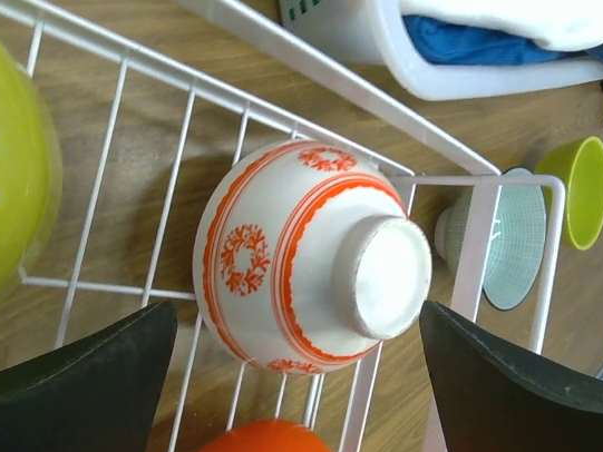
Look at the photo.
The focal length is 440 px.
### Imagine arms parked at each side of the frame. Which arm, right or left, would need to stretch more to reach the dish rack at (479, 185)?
left

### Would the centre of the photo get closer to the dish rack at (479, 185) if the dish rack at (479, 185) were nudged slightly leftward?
yes

